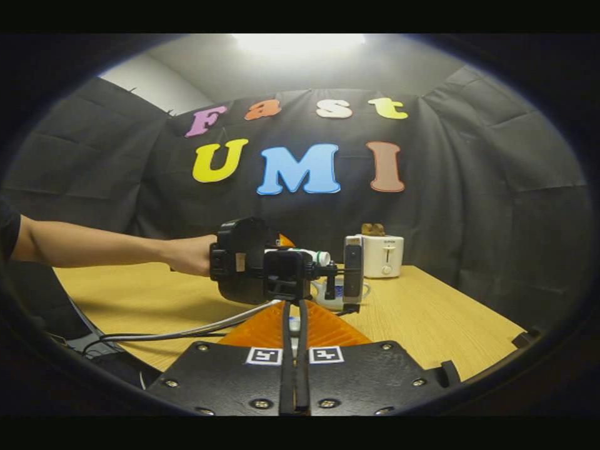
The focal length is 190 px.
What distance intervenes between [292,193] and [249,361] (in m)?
0.77

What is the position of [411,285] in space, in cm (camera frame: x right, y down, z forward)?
(33.9, 19.3, 45.6)

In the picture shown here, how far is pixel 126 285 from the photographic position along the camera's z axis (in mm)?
303

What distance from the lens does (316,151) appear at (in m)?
0.79

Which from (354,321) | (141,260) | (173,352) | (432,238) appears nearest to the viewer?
(173,352)

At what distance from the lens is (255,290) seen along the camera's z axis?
0.21 m

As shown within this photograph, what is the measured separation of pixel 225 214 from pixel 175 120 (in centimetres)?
87.6

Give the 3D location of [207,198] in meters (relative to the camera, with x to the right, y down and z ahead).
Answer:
(-0.450, -0.157, 0.843)

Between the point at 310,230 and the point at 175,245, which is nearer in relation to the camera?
the point at 175,245

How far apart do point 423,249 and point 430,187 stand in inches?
13.39

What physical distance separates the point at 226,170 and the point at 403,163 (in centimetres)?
85.5

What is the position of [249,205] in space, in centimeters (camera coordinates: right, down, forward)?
(-22.0, -10.1, 81.7)

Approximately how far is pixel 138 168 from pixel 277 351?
118.6 cm

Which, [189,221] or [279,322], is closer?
[279,322]

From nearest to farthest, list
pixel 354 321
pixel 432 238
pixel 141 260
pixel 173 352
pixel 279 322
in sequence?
pixel 279 322, pixel 173 352, pixel 141 260, pixel 354 321, pixel 432 238

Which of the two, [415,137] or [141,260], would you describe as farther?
[415,137]

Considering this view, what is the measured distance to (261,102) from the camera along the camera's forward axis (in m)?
0.85

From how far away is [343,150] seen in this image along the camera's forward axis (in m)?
0.78

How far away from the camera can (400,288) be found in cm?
44.4

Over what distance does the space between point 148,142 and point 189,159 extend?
1.181 feet

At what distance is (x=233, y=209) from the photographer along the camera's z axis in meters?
0.83

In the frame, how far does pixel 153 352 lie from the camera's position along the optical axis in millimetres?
116

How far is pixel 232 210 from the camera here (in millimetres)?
825
